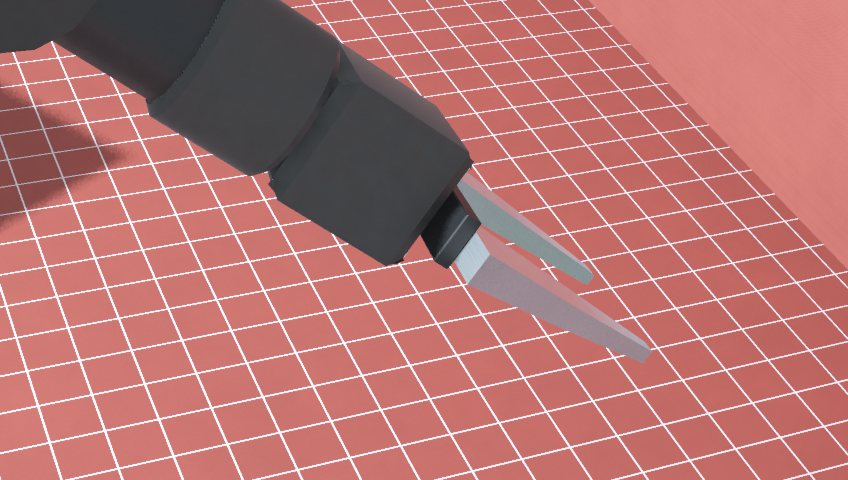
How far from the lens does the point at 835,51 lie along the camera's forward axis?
2.980ft

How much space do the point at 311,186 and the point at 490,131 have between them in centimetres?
52.6

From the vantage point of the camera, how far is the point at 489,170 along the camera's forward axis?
0.984m

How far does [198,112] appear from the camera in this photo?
0.489 m

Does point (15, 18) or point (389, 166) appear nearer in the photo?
point (15, 18)

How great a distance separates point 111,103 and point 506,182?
25.6 cm

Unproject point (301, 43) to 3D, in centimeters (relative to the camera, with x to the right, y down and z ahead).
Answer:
(-3.8, -6.1, 49.5)

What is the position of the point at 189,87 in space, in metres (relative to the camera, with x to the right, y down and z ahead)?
(-0.071, -0.046, 0.483)

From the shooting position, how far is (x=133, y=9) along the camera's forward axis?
474mm

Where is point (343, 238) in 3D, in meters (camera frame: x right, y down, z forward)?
(-0.026, 0.000, 0.511)

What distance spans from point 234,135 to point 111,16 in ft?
0.172

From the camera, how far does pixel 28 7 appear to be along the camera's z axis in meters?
0.464

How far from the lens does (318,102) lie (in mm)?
495

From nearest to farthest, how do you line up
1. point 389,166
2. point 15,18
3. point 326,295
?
point 15,18
point 389,166
point 326,295

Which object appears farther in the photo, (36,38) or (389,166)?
(389,166)

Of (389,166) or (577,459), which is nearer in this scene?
(389,166)

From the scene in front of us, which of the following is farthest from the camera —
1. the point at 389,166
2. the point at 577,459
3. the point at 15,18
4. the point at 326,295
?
the point at 326,295

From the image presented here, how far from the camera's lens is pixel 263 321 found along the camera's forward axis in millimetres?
851

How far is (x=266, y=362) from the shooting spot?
82.6 cm

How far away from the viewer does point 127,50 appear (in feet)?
1.575

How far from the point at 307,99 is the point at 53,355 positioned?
1.223 feet

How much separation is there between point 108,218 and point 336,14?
0.929 ft

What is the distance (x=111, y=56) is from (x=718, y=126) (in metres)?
0.624
